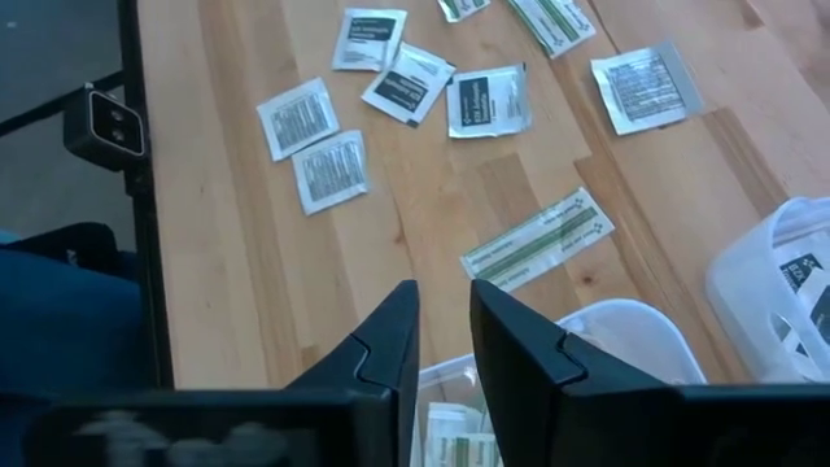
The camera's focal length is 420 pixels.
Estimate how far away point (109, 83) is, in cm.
153.5
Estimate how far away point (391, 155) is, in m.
0.300
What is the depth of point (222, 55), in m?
0.361
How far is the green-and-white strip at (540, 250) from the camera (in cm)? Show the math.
Real size ≈ 3.3 cm
Edges: (524, 222), (551, 268)
Size in pixels = √((551 − 524)² + (268 − 222)²) = 53 px
Distance from the camera = focal length × real size ÷ size in pixels = 420 × 3.3 ÷ 53 = 26.2 cm
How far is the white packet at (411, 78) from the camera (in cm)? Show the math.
Real size ≈ 5.5 cm
Edges: (388, 113), (428, 53)
Size in pixels = √((428 − 388)² + (113 − 53)²) = 72 px
Distance from the camera = focal length × real size ÷ size in pixels = 420 × 5.5 ÷ 72 = 32.1 cm
